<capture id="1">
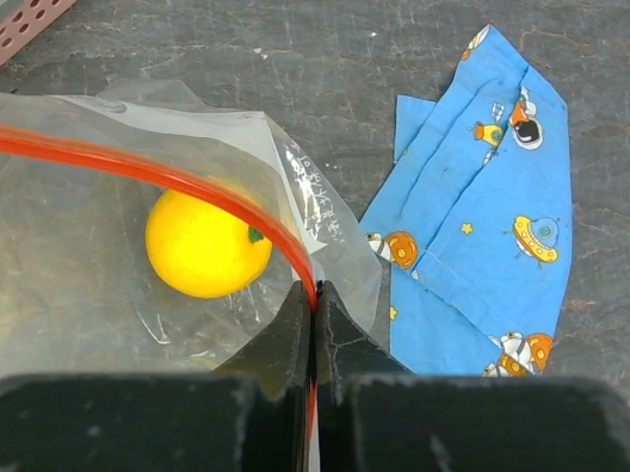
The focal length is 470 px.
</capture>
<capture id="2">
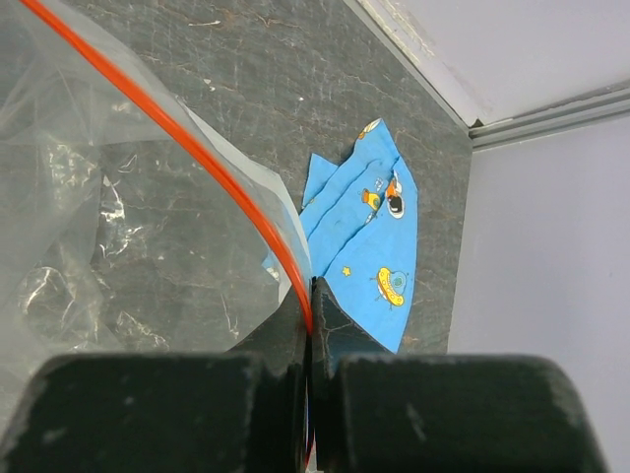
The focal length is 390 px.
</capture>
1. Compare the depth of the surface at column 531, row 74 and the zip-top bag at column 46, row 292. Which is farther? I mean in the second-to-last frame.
the surface at column 531, row 74
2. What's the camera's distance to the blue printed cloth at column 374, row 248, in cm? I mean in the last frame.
45.9 centimeters
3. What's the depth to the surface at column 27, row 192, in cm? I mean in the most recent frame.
27.3 centimeters
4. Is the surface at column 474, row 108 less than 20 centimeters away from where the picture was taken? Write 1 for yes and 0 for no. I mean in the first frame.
0
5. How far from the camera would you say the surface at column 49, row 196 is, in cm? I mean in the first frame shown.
32.9 centimeters
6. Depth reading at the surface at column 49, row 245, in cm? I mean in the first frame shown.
32.7 centimeters
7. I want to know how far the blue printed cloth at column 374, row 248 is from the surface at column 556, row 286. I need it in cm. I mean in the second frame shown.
29.1 centimeters
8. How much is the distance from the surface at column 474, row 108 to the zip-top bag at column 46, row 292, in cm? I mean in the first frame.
38.6 centimeters
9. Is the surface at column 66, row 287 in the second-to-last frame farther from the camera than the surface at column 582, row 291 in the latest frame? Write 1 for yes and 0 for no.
0
